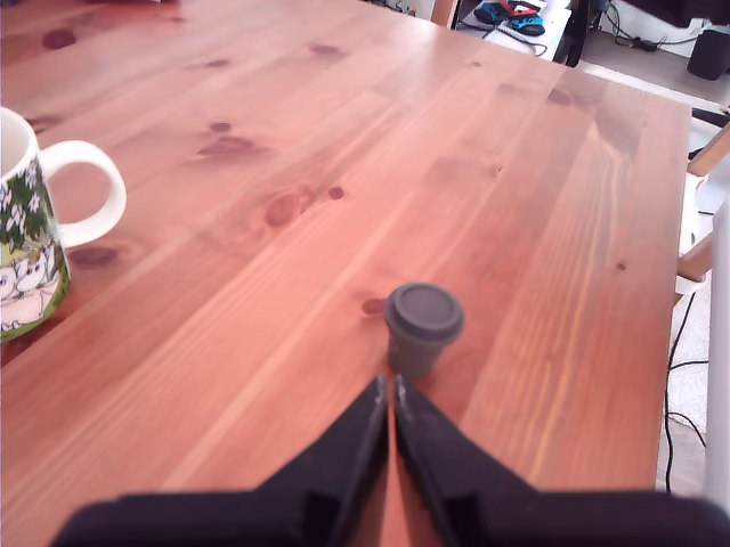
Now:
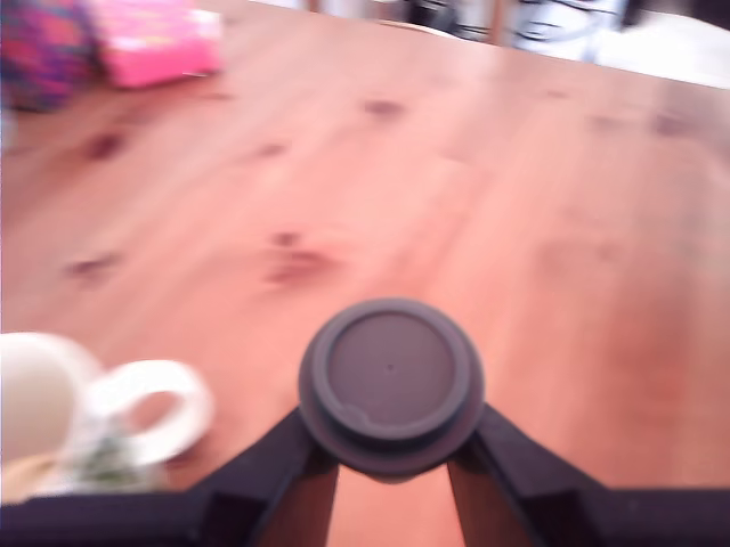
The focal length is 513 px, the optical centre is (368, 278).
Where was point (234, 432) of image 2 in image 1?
[151, 249]
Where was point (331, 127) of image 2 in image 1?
[276, 56]
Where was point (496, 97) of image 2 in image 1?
[426, 58]
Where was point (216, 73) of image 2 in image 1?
[176, 2]
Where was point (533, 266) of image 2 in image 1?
[431, 172]
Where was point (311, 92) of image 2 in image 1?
[263, 29]
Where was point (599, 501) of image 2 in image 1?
on the gripper
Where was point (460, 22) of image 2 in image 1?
hidden
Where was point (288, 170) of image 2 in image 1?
[231, 80]
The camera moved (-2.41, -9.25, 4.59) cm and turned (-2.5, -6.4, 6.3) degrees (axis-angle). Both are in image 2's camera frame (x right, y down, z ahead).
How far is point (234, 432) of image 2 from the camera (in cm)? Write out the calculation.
Same point in image 1: (151, 249)
Lens distortion: small
With the camera's turn undone = (151, 249) rotated by (2.5, 6.4, -6.3) degrees = (212, 248)
Parallax in y = 248 - 432 = -184 px
Pixels from centre = 248 - 278 = -30 px
Depth = (focal length * move down - pixels from centre * move ahead) / parallax = (513 * (-9.25) - (-30) * 4.59) / (-184) = (-4745.25 - (-137.7)) / (-184) = -4607.55 / (-184) = 25.0 cm
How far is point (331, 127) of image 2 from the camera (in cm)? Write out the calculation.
Same point in image 1: (276, 56)
Lens distortion: small
With the camera's turn undone = (276, 56) rotated by (2.5, 6.4, -6.3) degrees = (308, 41)
Parallax in y = 41 - 127 = -86 px
Pixels from centre = 41 - 278 = -237 px
Depth = (focal length * move down - pixels from centre * move ahead) / parallax = (513 * (-9.25) - (-237) * 4.59) / (-86) = (-4745.25 - (-1087.83)) / (-86) = -3657.42 / (-86) = 42.5 cm
